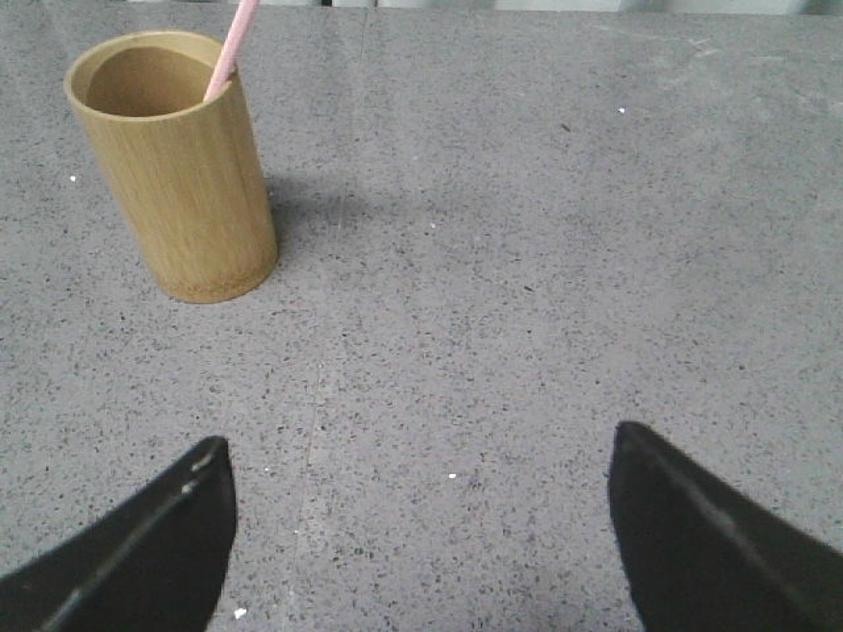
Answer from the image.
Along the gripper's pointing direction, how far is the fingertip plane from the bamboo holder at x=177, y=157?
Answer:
Moving straight along its axis, the tool tip reaches the level of the bamboo holder after 21.1 centimetres.
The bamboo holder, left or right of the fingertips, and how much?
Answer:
The lateral move that lines the hand up with the bamboo holder is 11.4 centimetres to the left.
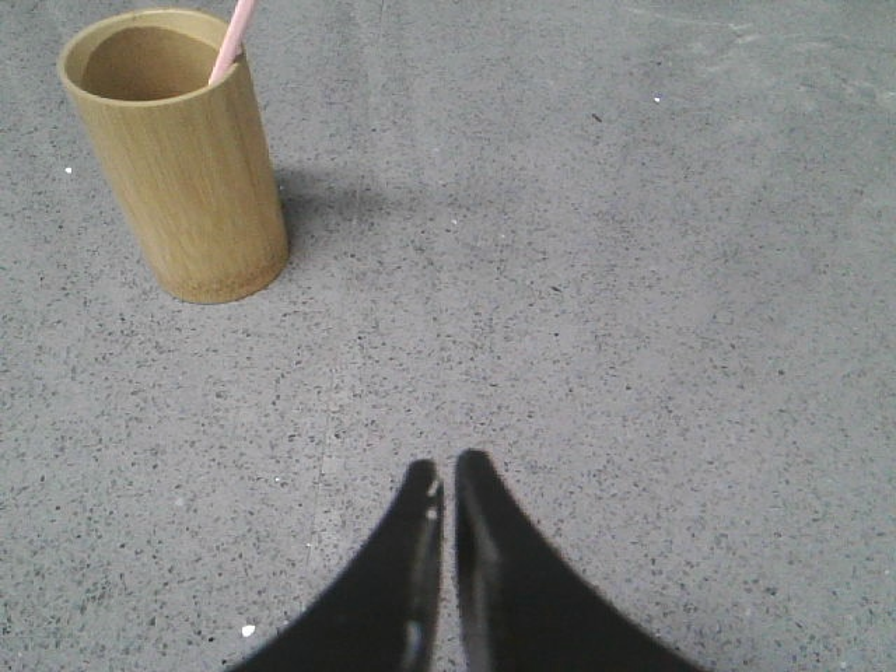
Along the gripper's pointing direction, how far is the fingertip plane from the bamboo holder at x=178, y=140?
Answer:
Moving straight along its axis, the tool tip reaches the level of the bamboo holder after 21.0 centimetres.
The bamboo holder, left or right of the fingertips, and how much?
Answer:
The lateral move that lines the hand up with the bamboo holder is 11.6 centimetres to the left.
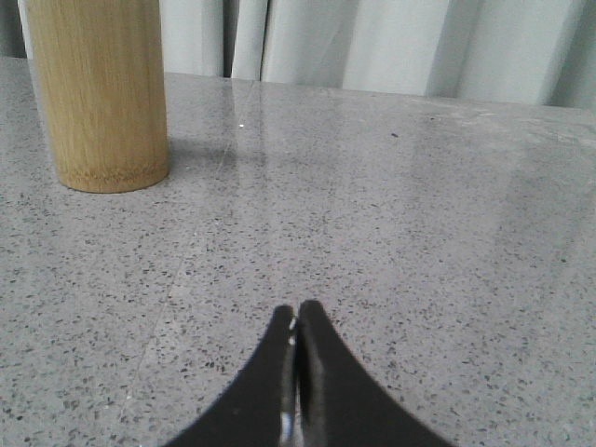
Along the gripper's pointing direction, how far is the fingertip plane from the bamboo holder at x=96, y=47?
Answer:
Moving straight along its axis, the tool tip reaches the level of the bamboo holder after 18.7 centimetres.
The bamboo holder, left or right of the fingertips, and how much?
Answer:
The lateral move that lines the hand up with the bamboo holder is 11.7 centimetres to the left.
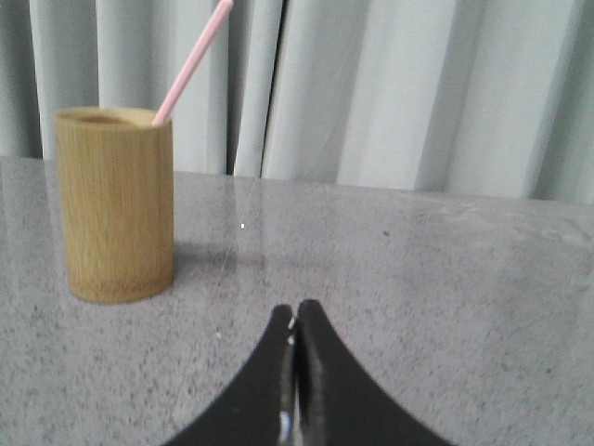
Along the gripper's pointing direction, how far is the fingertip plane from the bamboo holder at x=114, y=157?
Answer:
Moving straight along its axis, the tool tip reaches the level of the bamboo holder after 19.6 centimetres.
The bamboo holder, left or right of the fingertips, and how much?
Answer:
The lateral move that lines the hand up with the bamboo holder is 11.9 centimetres to the left.
